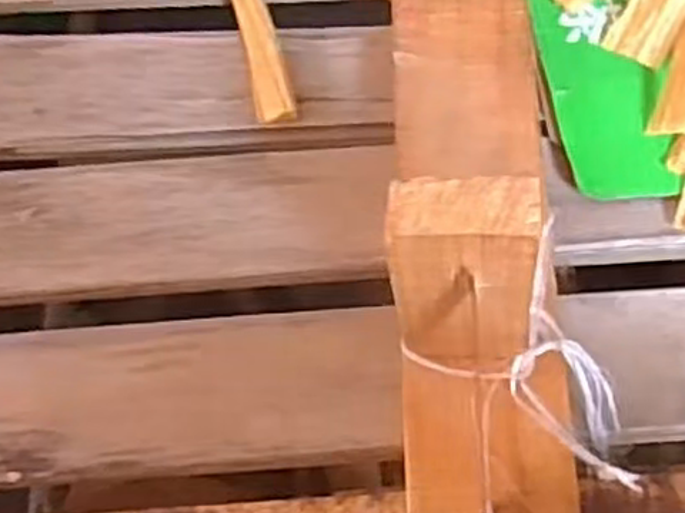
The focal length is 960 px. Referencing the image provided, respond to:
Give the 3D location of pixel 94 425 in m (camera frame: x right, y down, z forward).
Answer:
(-0.091, 0.063, 0.366)

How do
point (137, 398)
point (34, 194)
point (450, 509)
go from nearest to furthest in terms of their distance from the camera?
point (450, 509), point (137, 398), point (34, 194)

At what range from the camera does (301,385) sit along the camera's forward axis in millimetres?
369

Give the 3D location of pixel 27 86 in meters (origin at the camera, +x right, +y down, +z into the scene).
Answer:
(-0.137, -0.075, 0.435)

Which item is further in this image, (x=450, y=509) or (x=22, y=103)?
(x=22, y=103)

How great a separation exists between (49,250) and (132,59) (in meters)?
0.099

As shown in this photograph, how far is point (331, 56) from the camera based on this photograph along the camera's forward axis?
1.391 feet

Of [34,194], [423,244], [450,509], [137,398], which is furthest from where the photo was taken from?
[34,194]

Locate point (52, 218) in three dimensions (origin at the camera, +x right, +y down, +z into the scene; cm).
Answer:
(-11.8, -1.6, 40.6)

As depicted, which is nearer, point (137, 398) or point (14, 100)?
point (137, 398)

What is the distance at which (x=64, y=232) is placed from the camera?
0.403 meters

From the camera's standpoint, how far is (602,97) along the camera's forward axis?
0.403m

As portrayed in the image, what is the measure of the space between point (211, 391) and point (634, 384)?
0.161m

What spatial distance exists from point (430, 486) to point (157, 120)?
20.3 centimetres

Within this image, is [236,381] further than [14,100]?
No

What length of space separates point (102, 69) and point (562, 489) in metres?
0.270

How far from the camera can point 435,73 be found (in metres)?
0.394

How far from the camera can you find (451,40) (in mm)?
401

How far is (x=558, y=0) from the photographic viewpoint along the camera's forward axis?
42.6cm

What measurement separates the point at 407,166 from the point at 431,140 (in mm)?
14

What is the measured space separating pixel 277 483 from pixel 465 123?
0.868 feet

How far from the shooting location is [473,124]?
1.262 ft

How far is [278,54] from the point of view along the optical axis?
1.380 feet
